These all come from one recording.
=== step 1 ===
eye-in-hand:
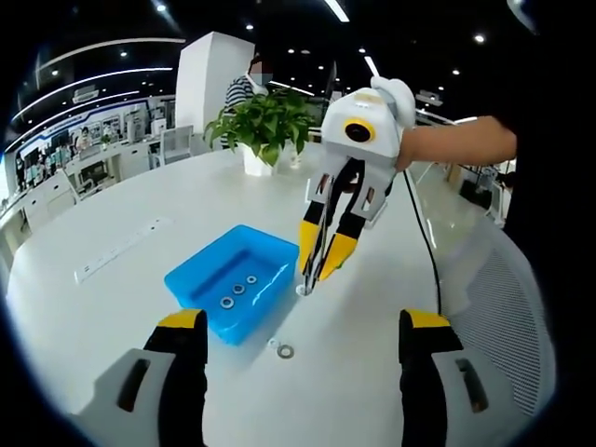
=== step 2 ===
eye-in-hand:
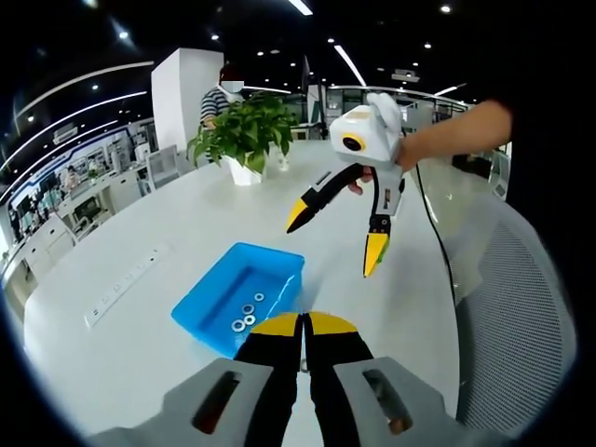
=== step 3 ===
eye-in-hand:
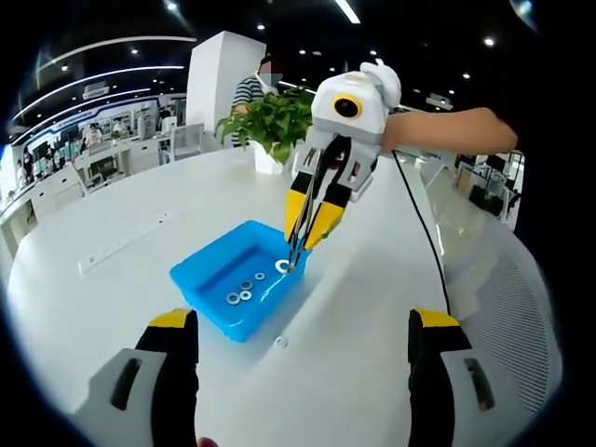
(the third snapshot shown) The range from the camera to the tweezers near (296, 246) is 18.1 cm.
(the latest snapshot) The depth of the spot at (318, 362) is 17.8 cm.
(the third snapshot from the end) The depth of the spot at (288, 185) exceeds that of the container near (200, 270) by 40.5 cm.
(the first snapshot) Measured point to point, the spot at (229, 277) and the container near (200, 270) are 4.8 cm apart.
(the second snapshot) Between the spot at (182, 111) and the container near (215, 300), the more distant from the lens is the spot at (182, 111).
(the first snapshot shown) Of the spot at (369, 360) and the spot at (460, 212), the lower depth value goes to the spot at (369, 360).
